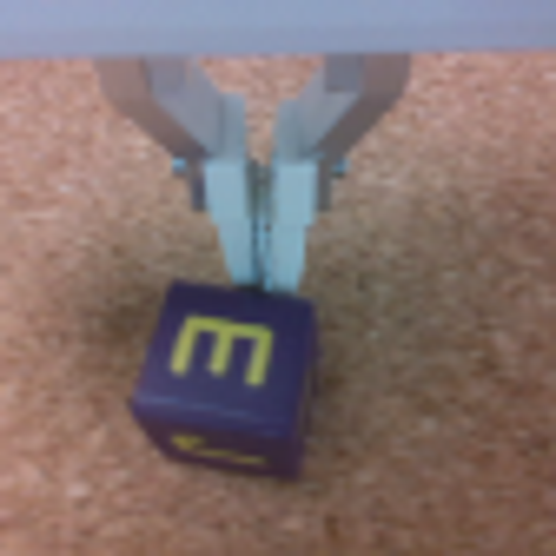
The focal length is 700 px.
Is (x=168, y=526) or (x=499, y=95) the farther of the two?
(x=499, y=95)

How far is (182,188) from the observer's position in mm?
224

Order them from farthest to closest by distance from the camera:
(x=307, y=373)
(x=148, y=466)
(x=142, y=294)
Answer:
(x=142, y=294) → (x=148, y=466) → (x=307, y=373)

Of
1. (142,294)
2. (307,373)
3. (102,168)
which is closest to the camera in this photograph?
(307,373)

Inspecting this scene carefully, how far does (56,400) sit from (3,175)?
0.085m

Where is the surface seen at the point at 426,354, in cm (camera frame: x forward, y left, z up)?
(19.0, -3.9, -2.1)

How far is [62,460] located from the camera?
0.183 m

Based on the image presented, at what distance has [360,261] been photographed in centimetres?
20.6

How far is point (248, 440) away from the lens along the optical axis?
151mm

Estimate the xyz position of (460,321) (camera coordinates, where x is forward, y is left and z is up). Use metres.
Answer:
(0.194, -0.049, -0.012)

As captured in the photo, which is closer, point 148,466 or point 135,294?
point 148,466

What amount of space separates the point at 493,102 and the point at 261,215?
3.38 inches

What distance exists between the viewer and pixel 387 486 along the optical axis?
0.173 m

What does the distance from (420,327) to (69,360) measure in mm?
99

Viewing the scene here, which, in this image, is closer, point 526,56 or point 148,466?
point 148,466

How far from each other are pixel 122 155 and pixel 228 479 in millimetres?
115

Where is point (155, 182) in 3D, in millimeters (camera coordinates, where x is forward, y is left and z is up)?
(227, 42, 32)

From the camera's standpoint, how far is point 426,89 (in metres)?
0.238

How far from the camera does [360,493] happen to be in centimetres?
17.3

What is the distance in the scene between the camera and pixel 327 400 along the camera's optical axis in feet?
0.608

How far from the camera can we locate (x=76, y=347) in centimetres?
19.9

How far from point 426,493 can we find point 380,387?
29 mm

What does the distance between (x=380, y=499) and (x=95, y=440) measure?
76 mm
